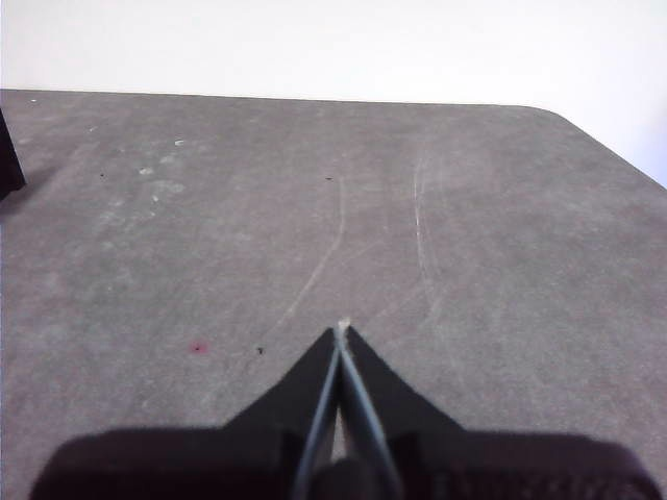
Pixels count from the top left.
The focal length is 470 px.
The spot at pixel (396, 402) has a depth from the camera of 8.8 cm.
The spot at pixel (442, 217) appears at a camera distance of 44.4 cm.
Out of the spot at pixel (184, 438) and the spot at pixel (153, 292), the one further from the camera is the spot at pixel (153, 292).
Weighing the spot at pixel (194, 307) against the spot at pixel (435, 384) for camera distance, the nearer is the spot at pixel (435, 384).
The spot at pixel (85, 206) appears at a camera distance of 41.8 cm.
